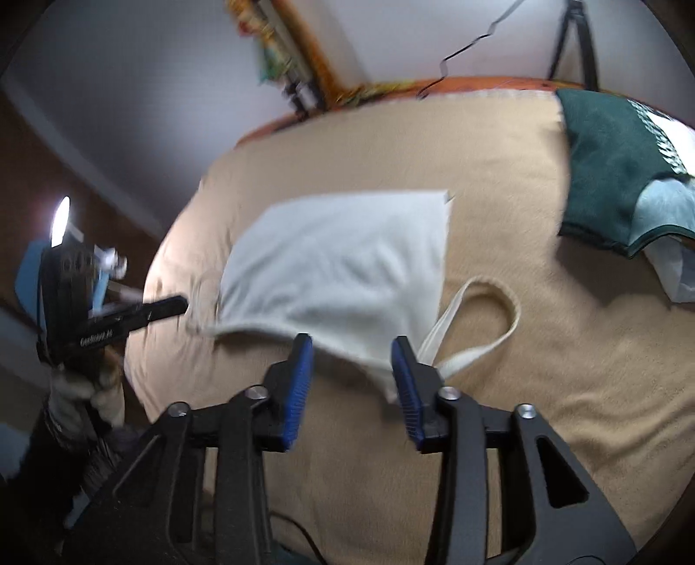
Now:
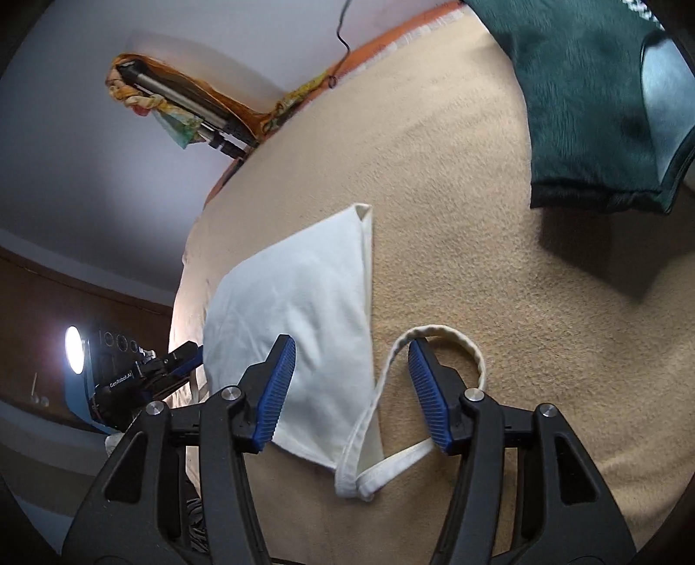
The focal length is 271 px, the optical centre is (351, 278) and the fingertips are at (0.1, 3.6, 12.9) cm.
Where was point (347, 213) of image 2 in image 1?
[437, 193]
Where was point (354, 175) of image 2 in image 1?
[436, 172]
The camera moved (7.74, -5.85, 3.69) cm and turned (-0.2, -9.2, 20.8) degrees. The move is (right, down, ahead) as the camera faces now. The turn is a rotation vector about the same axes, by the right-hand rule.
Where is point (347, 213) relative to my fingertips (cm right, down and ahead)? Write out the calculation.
In image 1: (437, 193)
Lens distortion: small
Corrected for the turn = (437, 193) rotated by (0.2, 9.2, -20.8) degrees = (448, 153)
Parallax in x = 448 − 347 = 101 px
Pixels from centre = 448 − 351 = 97 px
Depth = (focal length × move right − pixels from centre × move ahead) / parallax = (271 × 7.74 − 97 × 3.69) / 101 = (2097.54 − 357.93) / 101 = 1739.61 / 101 = 17.2 cm
Right of the camera = (x − centre x) × depth / focal length = (347 − 351) × 17.2 / 271 = -0.3 cm
Down from the camera = (y − centre y) × depth / focal length = (213 − 278) × 17.2 / 271 = -4.1 cm
From the fingertips = (right, down, depth) − fingertips = (-0.3, -4.1, 17.2) − (0.1, 3.6, 12.9) = (-0.4, -7.7, 4.3) cm
Would closing now pinch that exact spot? no
